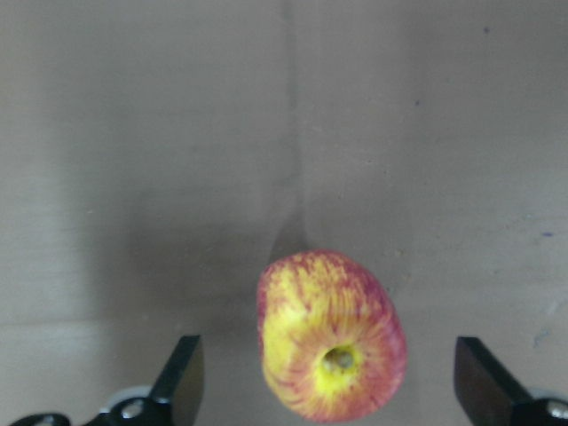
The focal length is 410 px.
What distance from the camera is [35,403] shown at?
0.742ft

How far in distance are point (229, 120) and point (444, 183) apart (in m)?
0.119

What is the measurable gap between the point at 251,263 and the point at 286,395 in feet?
0.240

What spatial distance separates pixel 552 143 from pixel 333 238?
0.130 m

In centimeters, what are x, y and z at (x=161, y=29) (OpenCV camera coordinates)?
(-6.2, -9.0, 20.2)

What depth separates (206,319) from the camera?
0.224 meters

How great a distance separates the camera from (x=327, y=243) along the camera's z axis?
0.223 metres

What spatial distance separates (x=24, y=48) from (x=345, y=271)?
18.7 centimetres

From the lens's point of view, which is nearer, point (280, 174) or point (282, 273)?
point (282, 273)

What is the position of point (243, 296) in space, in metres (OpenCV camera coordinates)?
(-0.024, 0.046, 0.224)

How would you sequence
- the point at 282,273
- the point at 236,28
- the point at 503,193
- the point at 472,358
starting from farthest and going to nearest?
the point at 503,193
the point at 236,28
the point at 282,273
the point at 472,358

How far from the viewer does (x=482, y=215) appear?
8.91 inches

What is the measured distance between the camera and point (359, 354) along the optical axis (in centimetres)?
16.9

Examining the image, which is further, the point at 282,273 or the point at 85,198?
the point at 85,198

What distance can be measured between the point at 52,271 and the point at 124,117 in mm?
89

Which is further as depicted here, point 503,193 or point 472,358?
point 503,193

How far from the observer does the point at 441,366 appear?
238mm

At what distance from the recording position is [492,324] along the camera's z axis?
236mm

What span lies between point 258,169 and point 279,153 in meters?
0.014

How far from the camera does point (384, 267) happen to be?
227 millimetres

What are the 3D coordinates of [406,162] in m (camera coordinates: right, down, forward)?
(0.063, -0.026, 0.219)

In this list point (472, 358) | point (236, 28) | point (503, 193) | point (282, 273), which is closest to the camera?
point (472, 358)

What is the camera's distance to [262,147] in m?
0.213
